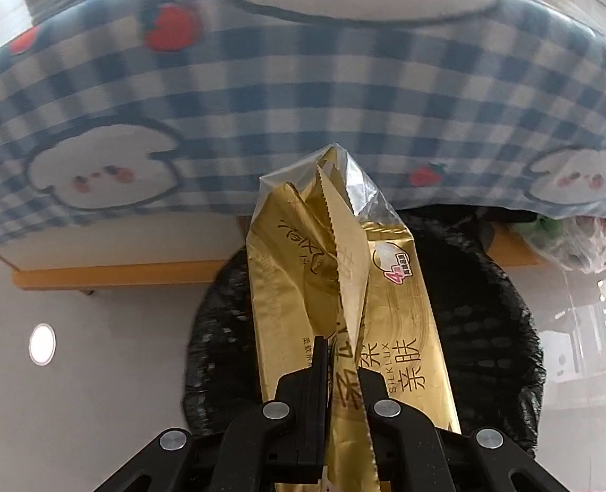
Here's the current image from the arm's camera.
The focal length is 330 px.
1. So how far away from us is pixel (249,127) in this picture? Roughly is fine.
15 cm
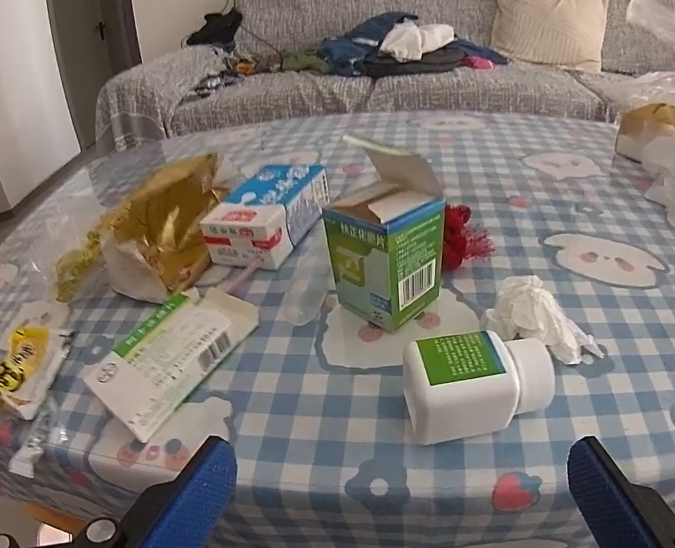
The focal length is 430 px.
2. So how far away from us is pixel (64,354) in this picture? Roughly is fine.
29 cm
